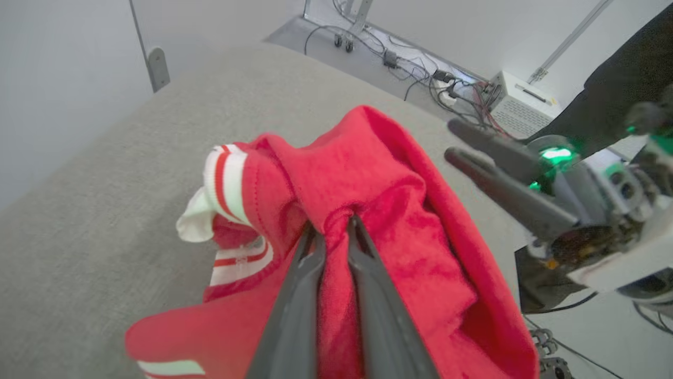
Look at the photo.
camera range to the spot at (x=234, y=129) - 326 mm
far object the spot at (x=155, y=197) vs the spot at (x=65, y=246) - The spot at (x=155, y=197)
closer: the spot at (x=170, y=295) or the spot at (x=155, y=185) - The spot at (x=170, y=295)
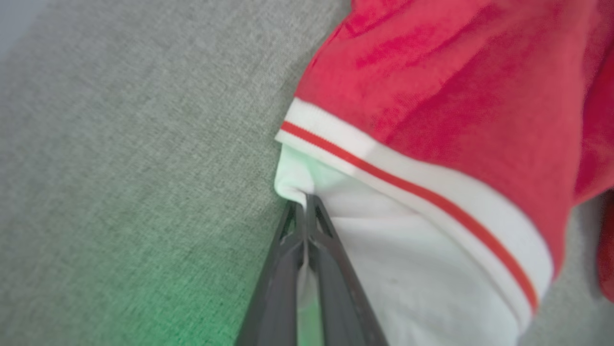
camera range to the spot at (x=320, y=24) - 114 mm
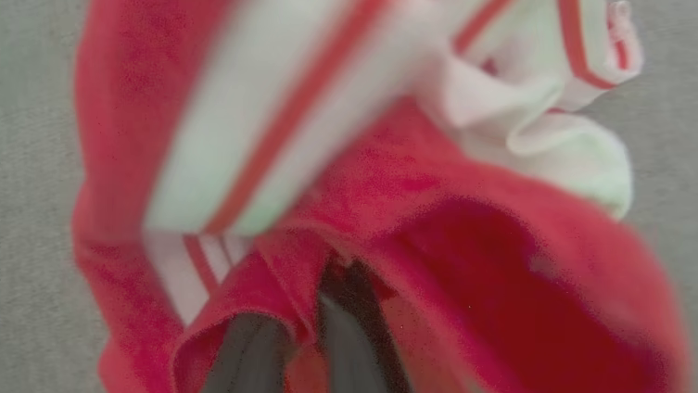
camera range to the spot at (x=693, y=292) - 193 mm
